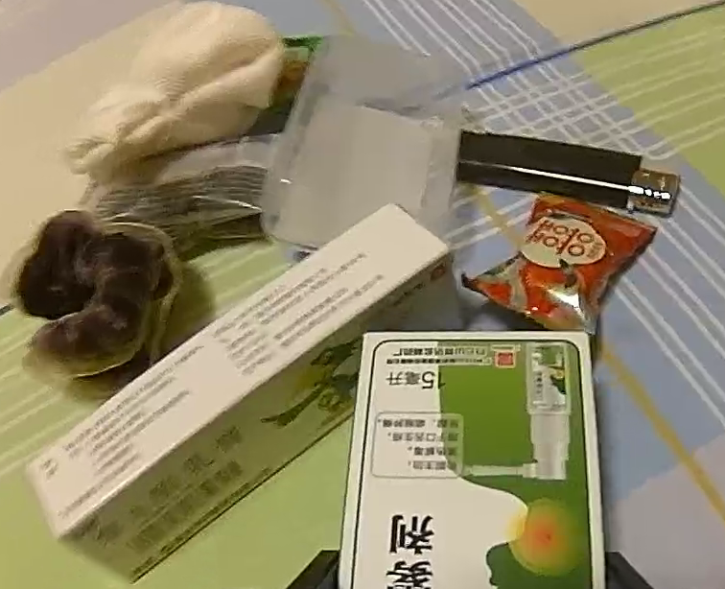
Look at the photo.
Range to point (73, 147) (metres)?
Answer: About 0.258 metres.
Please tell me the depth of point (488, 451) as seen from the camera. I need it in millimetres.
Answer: About 150 millimetres.
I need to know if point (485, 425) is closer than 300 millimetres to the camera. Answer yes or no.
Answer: Yes.
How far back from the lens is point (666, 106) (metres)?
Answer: About 0.267 metres.
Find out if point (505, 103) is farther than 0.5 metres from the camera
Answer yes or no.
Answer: No.
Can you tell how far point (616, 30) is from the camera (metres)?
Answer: About 0.302 metres.
